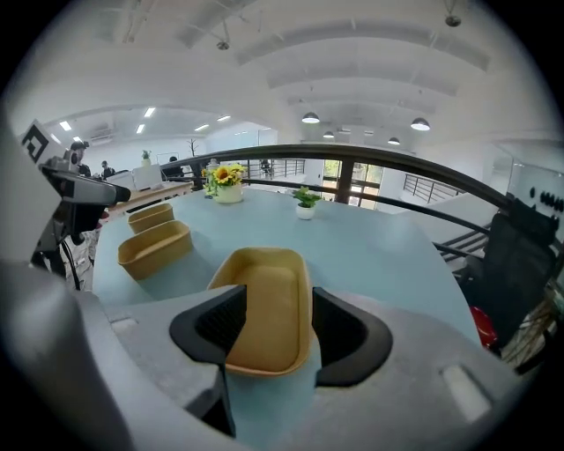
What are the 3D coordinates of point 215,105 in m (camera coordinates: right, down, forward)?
(-1.493, -2.806, 2.387)

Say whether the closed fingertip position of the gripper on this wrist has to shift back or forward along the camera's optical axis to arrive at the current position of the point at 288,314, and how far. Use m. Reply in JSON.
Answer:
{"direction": "forward", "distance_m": 0.051}

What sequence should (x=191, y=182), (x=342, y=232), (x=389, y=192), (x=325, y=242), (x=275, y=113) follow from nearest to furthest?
(x=325, y=242) < (x=342, y=232) < (x=191, y=182) < (x=275, y=113) < (x=389, y=192)

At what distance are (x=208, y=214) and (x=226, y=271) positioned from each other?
1.134 feet

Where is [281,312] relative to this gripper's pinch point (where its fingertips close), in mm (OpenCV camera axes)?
(11, 66, 53)

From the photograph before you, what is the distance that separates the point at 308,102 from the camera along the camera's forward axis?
3.75m

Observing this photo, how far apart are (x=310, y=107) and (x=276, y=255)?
583.8cm

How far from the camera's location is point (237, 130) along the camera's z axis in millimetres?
5043

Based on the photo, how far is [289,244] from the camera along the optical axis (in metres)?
0.30

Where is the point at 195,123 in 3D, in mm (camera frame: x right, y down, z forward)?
(-3470, -4156, 4283)

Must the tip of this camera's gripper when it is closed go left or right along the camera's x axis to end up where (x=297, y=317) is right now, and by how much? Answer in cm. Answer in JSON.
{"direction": "right", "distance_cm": 3.2}

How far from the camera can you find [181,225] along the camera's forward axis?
0.966 ft

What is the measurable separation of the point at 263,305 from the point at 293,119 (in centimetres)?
642.5

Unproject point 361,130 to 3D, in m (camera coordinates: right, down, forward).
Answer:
(3.308, -3.665, 4.172)

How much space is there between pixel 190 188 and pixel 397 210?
1676 millimetres

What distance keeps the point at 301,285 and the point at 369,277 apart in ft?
0.45

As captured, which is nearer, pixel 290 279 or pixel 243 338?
pixel 243 338

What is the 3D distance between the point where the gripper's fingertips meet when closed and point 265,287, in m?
0.10

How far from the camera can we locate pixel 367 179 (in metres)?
4.96

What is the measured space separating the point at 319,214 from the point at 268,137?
588.0cm

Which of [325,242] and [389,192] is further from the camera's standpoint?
[389,192]

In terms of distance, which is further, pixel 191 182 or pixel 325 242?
pixel 191 182

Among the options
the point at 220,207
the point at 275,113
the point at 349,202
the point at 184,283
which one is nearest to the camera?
the point at 184,283

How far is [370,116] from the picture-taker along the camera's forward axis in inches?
136.35

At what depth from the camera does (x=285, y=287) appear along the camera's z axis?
0.20 m

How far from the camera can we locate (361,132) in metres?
4.23

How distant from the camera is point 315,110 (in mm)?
4069
